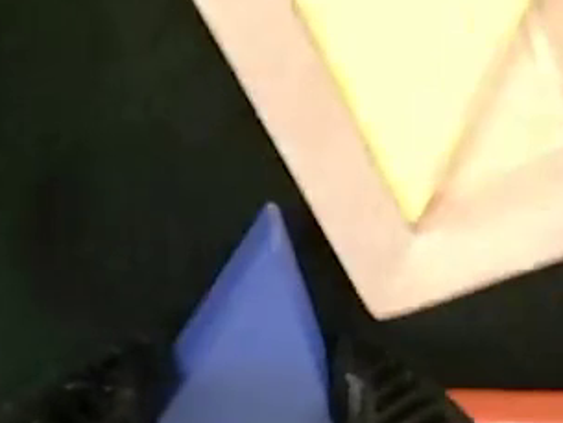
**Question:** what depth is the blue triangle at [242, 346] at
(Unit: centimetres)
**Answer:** Estimated at 11.6 centimetres.

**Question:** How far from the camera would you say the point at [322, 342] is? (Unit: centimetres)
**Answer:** That's 12.3 centimetres.

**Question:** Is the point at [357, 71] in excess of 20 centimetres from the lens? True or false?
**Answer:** false

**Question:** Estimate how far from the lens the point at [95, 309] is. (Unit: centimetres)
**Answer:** About 12.3 centimetres from the camera.

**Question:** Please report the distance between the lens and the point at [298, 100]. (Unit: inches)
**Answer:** It's roughly 4.0 inches from the lens.

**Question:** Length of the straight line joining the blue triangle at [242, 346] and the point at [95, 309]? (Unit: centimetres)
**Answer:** Looks like 2.4 centimetres.

